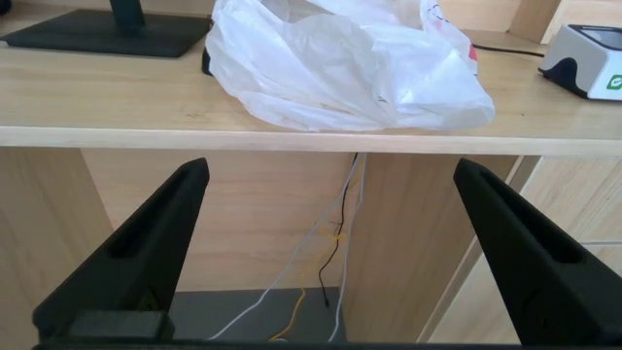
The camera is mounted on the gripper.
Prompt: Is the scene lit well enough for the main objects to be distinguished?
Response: Yes, the lighting is adequate and the main objects can be distinguished clearly.

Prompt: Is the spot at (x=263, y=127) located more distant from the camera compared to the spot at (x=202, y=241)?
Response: No

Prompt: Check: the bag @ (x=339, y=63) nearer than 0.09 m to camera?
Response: No

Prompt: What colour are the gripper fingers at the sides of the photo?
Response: The gripper fingers are black.

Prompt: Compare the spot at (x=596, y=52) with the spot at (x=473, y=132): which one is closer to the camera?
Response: spot at (x=473, y=132)

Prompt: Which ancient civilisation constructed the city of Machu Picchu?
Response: The Inca civilisation

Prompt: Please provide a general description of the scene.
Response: The photo shows a light wooden desk or counter with a crumpled plastic bag on top, a dark stand base to the left and a small box-shaped device to the right. Several cables hang down or lie in the open space beneath the surface. Two gripper fingers extend into view from the lower left and lower right.

